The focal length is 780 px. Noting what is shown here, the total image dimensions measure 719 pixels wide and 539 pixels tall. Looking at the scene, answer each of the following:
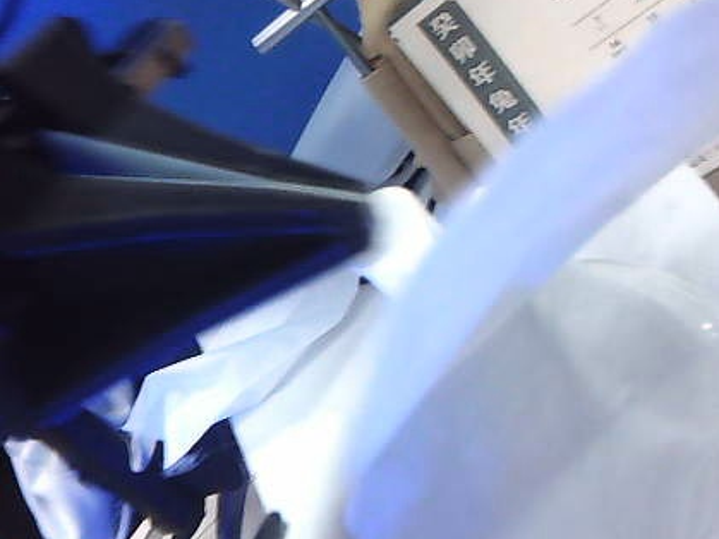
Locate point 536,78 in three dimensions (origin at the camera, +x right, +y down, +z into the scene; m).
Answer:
(0.063, -0.068, 0.274)

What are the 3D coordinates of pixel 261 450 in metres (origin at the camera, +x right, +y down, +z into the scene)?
(-0.047, 0.087, 0.383)

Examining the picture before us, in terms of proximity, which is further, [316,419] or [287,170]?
[316,419]

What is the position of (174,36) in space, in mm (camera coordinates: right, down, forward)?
(-54, -68, 226)

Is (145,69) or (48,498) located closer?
(145,69)

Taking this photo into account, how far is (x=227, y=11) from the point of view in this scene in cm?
42.1

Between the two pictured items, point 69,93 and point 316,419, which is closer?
point 69,93

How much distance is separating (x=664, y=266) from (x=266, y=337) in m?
0.20

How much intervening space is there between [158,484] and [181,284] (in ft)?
2.84

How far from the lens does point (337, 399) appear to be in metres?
0.37

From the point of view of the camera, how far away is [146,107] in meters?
0.16

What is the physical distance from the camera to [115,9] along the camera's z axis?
0.41 m

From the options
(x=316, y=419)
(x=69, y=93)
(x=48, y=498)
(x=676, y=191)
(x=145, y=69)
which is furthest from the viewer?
(x=48, y=498)

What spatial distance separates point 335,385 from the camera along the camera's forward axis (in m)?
0.37

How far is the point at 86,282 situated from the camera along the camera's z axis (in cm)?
15.5

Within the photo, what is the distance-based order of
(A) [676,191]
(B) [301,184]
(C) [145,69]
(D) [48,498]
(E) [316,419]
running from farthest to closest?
(D) [48,498] → (E) [316,419] → (A) [676,191] → (C) [145,69] → (B) [301,184]

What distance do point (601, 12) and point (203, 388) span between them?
0.25 metres

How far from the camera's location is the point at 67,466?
0.89m

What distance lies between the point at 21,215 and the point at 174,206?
0.089 ft

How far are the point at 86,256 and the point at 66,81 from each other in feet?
0.13

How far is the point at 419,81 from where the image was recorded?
28.4cm

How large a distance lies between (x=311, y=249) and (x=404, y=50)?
0.16 m

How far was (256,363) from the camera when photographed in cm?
38.6
